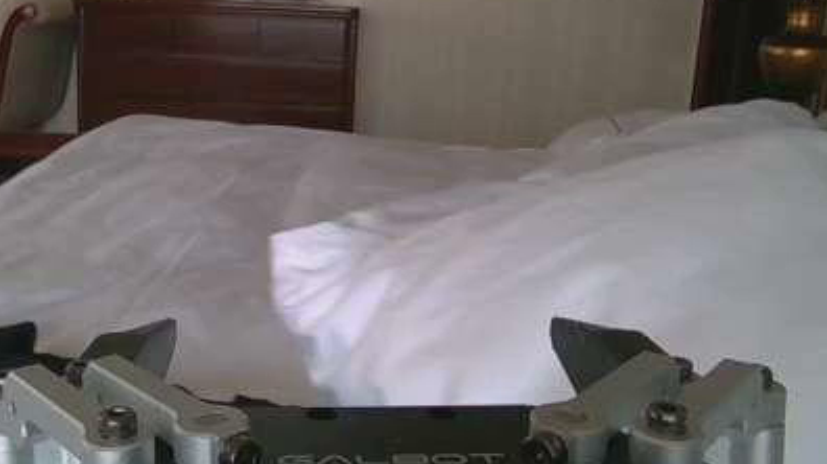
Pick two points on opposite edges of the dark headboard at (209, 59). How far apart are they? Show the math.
Physical span ≈ 111.8 cm
Opposite edges: (77, 59), (353, 61)
Span in the image = √((353 - 77)² + (61 - 59)²) = 276 px
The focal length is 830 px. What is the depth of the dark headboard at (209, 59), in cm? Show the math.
Distance from the camera = focal length × physical span / span in the image = 830 × 111.8 / 276 = 336.2 cm
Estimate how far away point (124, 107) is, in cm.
336.6
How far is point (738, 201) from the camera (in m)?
0.39
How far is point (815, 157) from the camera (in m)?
0.42
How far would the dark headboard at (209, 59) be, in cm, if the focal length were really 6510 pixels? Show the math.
Distance from the camera = focal length × physical span / span in the image = 6510 × 111.8 / 276 = 2637.0 cm
